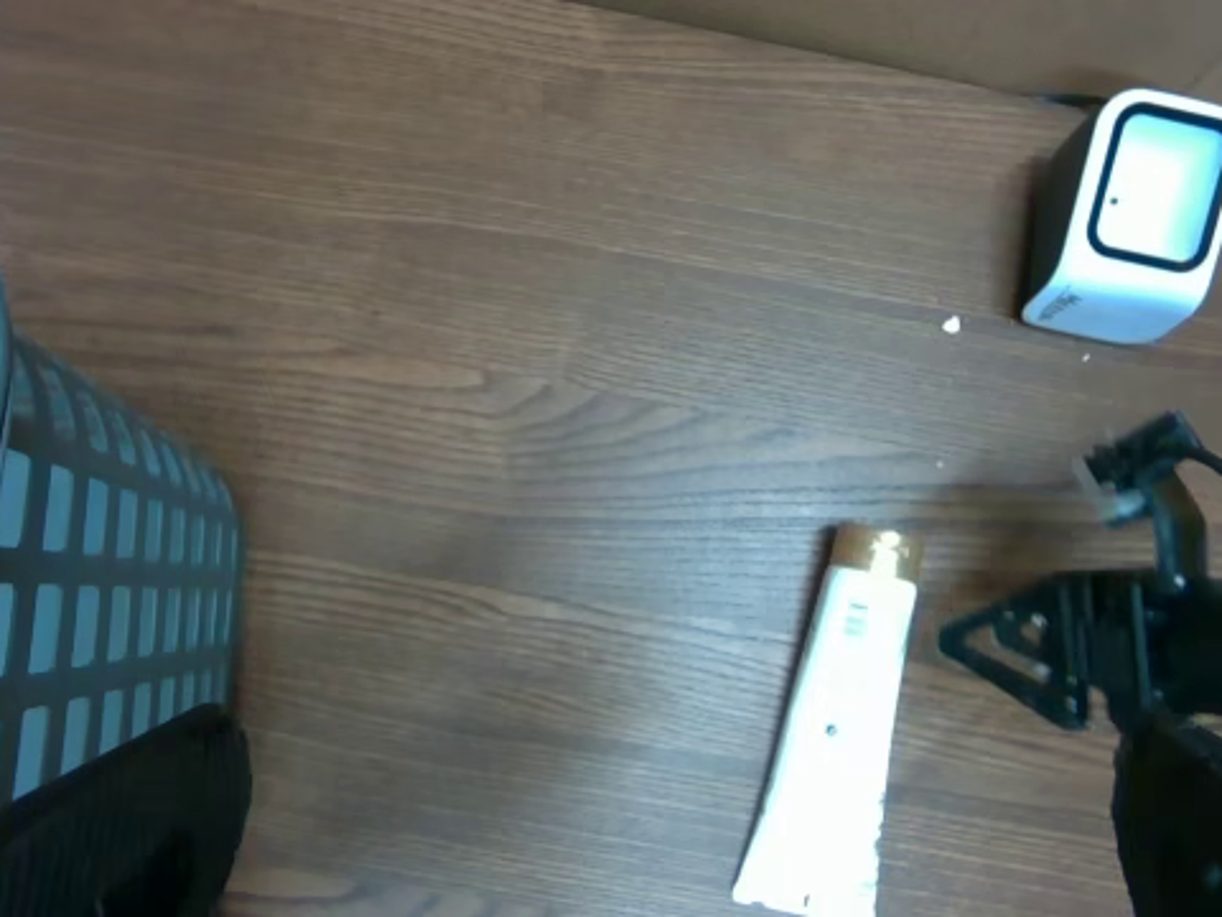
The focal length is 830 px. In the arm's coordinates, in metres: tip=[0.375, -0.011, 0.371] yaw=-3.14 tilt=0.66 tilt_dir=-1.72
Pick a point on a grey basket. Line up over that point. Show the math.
Grey basket: at (44, 523)
Where the gripper would land: (588, 648)
Offset right in the image ≈ -0.166 m
Offset up in the image ≈ 0.041 m
Image right, in the arm's axes = (cos(yaw), sin(yaw)) = (cos(-3.14), sin(-3.14)) = (-1.000, -0.002)
Image up, in the arm's axes = (-sin(yaw), cos(yaw)) = (0.002, -1.000)
Move = offset right · image right + offset up · image up = -0.166 · (-1.000, -0.002) + 0.041 · (0.002, -1.000) = (0.166, -0.041) m
New position = tip + move = (0.375, -0.011) + (0.166, -0.041) = (0.541, -0.052) m
Distance to move = √(0.166² + (-0.041)²) = 0.171 m
Lined up already (within 0.02 m)? 0.171 ≥ 0.02, so no
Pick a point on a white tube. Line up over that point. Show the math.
White tube: at (808, 874)
Where the gripper would land: (588, 648)
Offset right in the image ≈ 0.123 m
Offset up in the image ≈ -0.120 m
Image right, in the arm's axes = (cos(yaw), sin(yaw)) = (cos(-3.14), sin(-3.14)) = (-1.000, -0.002)
Image up, in the arm's axes = (-sin(yaw), cos(yaw)) = (0.002, -1.000)
Move = offset right · image right + offset up · image up = 0.123 · (-1.000, -0.002) + (-0.120) · (0.002, -1.000) = (-0.123, 0.120) m
New position = tip + move = (0.375, -0.011) + (-0.123, 0.120) = (0.252, 0.109) m
Distance to move = √((-0.123)² + 0.120²) = 0.172 m
Lined up already (within 0.02 m)? 0.172 ≥ 0.02, so no
